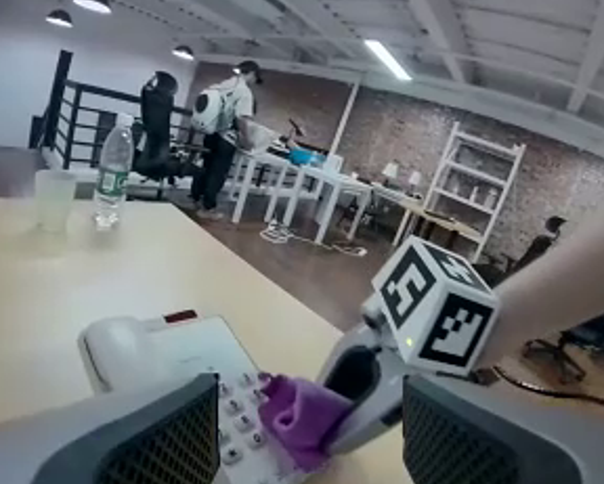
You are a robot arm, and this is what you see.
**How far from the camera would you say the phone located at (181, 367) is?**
0.28 meters

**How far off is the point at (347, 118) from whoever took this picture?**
5.17 meters

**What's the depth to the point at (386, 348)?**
0.27 meters

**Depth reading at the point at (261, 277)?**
0.64 meters

